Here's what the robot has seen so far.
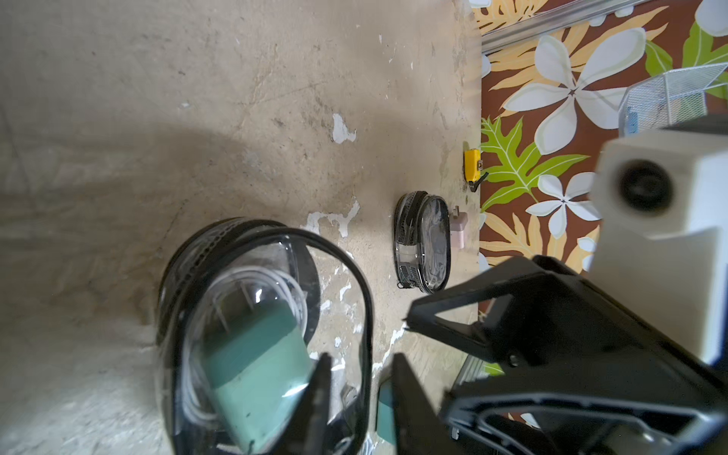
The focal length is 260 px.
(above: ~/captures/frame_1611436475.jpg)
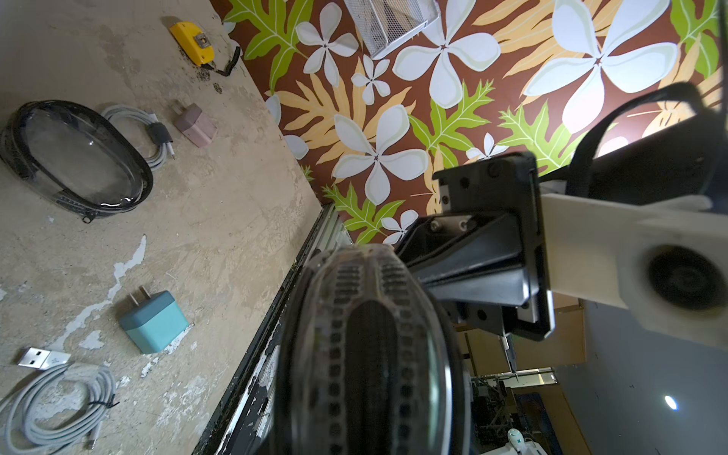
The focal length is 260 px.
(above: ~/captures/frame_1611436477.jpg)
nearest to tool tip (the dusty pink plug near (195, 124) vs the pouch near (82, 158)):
The pouch
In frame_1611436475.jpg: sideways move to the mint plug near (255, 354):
Left 45 millimetres
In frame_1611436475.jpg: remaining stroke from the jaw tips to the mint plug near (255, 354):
11 millimetres
